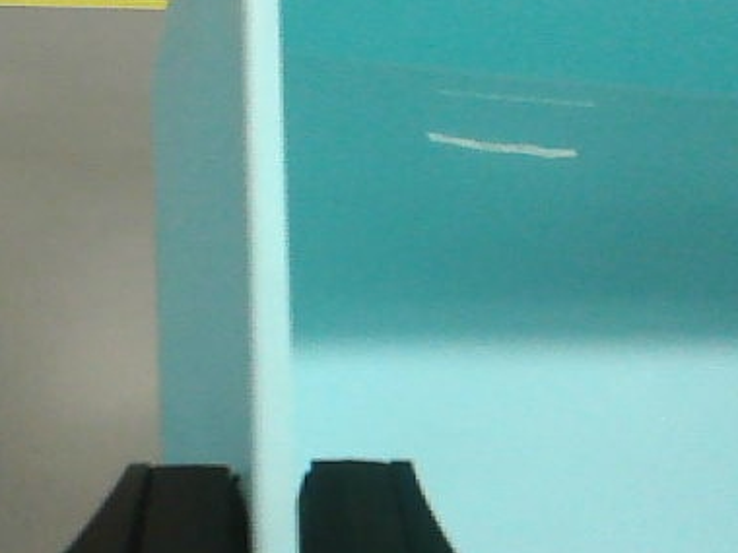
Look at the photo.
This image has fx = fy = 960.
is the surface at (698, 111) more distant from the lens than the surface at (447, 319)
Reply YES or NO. YES
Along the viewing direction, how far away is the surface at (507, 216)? 9.7 inches
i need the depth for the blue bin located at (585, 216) 9.9 inches
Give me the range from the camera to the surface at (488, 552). 8.5 inches
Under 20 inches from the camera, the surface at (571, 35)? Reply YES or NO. YES
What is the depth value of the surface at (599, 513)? 9.0 inches
